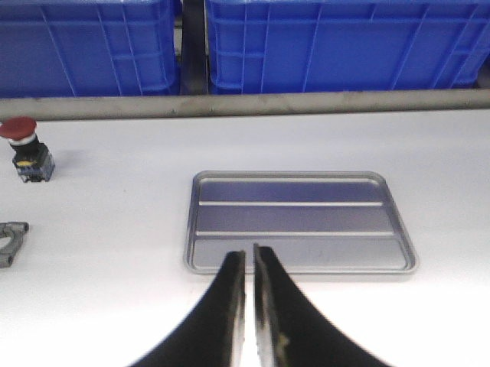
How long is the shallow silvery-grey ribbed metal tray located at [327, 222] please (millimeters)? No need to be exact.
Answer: 235
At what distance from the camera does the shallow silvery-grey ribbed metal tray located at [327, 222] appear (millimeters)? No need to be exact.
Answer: 424
